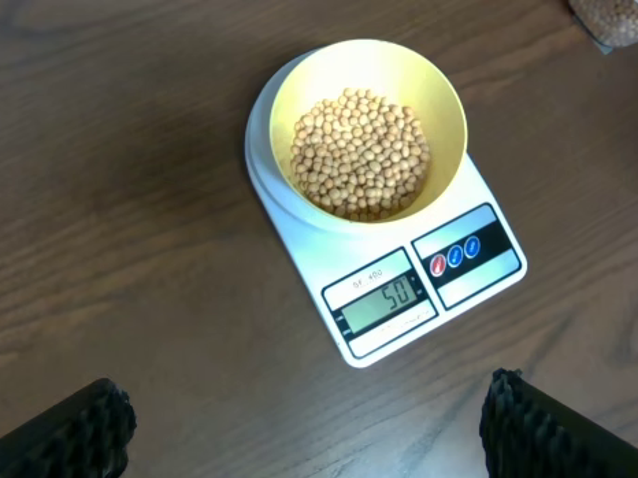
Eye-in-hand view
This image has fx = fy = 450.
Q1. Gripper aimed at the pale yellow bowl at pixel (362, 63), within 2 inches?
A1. no

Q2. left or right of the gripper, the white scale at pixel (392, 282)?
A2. right

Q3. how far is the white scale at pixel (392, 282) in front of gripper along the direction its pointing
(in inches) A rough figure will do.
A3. 8

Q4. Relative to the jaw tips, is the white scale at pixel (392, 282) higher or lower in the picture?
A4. higher

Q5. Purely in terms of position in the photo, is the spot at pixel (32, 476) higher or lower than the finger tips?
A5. lower

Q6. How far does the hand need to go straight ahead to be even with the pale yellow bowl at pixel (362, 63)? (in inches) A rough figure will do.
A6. 10

